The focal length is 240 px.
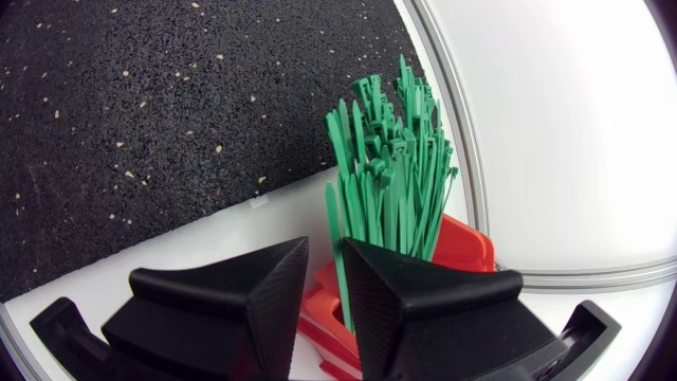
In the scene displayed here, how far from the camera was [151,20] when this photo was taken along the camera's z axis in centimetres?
11.4

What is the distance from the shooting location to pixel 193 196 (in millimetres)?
136

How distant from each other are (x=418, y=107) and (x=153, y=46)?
0.187 metres

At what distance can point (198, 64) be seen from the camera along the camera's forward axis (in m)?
0.140

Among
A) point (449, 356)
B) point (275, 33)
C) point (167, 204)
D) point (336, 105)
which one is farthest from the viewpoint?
point (336, 105)

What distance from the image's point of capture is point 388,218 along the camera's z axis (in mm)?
131

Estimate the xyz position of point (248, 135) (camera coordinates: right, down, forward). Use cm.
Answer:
(-5.7, -3.0, 16.3)

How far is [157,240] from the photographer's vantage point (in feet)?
0.411

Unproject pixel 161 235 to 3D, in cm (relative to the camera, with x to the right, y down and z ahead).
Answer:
(-11.0, 3.7, 12.7)

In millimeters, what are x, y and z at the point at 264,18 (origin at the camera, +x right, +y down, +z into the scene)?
(-57, -143, 175)

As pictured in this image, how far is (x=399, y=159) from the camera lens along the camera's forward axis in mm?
120

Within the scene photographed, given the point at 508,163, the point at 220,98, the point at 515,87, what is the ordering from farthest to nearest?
the point at 508,163, the point at 515,87, the point at 220,98

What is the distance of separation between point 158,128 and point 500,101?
51.3cm

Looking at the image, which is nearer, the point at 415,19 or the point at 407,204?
the point at 407,204

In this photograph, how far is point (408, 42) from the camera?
1.066ft

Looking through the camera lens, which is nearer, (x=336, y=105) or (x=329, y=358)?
(x=329, y=358)

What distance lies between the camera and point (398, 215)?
0.137 m

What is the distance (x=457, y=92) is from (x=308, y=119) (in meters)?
0.338

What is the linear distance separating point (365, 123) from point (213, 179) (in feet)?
0.336

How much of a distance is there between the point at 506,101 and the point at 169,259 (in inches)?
21.17

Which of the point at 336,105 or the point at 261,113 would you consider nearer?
the point at 261,113

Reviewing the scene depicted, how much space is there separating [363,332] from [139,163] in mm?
150

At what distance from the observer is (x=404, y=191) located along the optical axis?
0.443 feet
